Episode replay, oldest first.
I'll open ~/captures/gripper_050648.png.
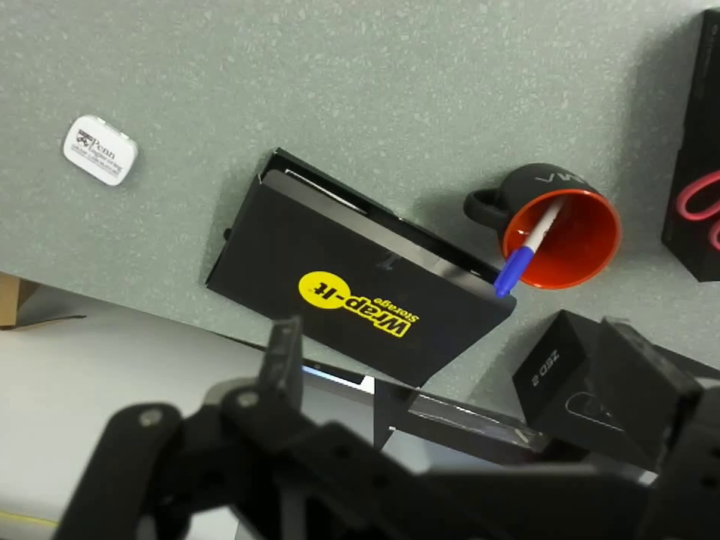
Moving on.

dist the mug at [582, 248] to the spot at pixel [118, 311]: 78.3 cm
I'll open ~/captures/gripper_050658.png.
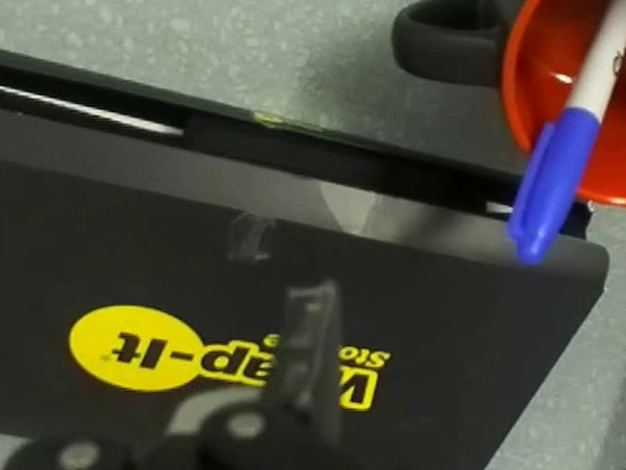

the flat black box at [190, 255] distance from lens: 33.3 cm
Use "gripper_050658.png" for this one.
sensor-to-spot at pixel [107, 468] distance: 10.9 cm
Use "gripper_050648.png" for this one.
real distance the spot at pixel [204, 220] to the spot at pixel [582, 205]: 34.9 cm
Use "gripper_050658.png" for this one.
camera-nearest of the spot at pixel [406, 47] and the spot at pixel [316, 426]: the spot at pixel [316, 426]
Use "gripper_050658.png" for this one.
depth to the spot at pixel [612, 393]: 43.7 cm
